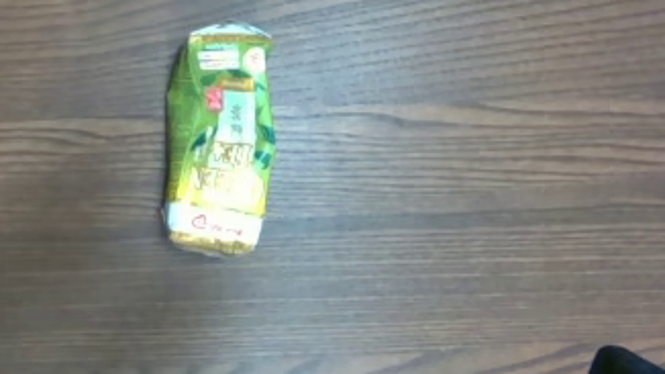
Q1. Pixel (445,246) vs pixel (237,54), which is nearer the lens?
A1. Looking at pixel (445,246) and pixel (237,54), what sits nearer the lens is pixel (237,54).

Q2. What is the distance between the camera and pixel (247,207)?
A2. Along the camera's viewing axis, pixel (247,207) is 391 millimeters out.

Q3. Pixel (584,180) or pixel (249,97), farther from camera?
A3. As for pixel (584,180) and pixel (249,97), the farther away is pixel (584,180).

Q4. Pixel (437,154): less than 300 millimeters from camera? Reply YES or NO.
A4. NO

